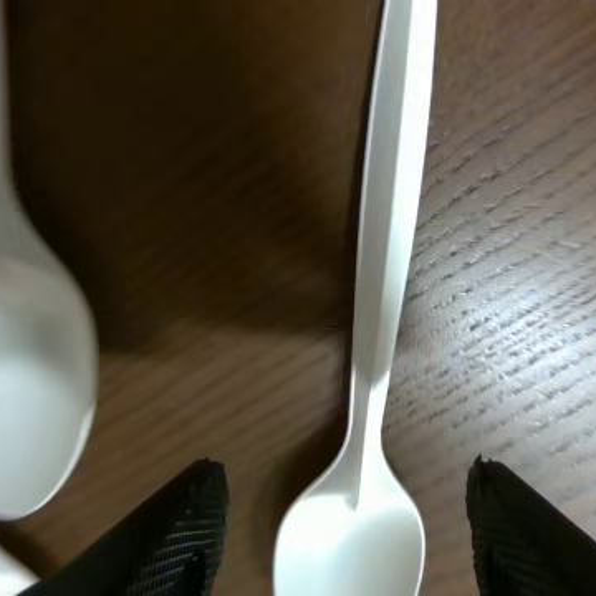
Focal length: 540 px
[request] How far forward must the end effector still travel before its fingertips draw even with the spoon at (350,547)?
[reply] 2.5 cm
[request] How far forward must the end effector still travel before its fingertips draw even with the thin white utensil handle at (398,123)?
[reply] 3.6 cm
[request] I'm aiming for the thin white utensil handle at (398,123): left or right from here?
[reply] right
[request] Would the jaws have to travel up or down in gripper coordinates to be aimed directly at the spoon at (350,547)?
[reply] down
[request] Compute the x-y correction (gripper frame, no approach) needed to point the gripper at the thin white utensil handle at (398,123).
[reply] 1.2 cm to the right and 5.7 cm up
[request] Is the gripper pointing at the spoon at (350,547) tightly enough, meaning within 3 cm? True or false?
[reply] false
